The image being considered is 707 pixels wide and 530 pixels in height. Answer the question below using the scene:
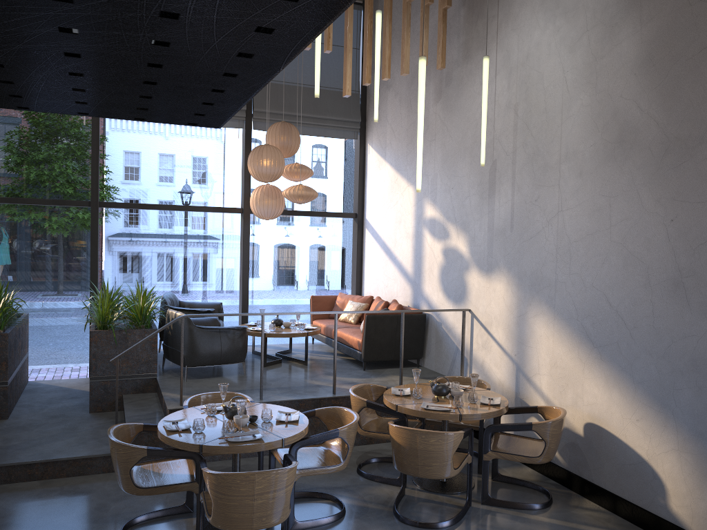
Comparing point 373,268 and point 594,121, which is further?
point 373,268

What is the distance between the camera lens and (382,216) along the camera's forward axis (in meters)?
9.07

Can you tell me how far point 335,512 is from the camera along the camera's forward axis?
477 centimetres

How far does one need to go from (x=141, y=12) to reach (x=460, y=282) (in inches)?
263

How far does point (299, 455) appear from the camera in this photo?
4779mm

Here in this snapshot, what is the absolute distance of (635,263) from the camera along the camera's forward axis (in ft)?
15.5

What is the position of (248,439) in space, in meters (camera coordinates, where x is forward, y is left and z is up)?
(4.09, 0.70, -1.17)

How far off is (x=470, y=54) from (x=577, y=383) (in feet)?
12.5

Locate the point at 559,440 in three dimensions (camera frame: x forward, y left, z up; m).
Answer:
(4.95, -1.67, -1.42)

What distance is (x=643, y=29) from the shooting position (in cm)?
468

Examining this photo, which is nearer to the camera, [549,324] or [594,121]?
[594,121]

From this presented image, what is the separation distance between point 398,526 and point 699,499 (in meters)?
2.10

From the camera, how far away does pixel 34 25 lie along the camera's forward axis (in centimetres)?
59

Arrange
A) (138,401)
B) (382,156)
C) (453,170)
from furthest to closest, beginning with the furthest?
(382,156) > (453,170) > (138,401)

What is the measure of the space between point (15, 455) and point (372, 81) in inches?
272

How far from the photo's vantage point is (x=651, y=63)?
4608 millimetres

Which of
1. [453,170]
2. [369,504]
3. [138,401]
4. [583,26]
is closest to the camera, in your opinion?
[369,504]

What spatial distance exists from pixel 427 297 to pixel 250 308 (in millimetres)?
13375

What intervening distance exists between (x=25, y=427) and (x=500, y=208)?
5.29 metres

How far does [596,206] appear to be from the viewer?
5.11 m

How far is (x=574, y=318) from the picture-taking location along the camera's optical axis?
534cm

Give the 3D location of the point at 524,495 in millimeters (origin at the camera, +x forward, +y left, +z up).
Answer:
(5181, -1446, -1954)

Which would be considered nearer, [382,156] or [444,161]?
[444,161]
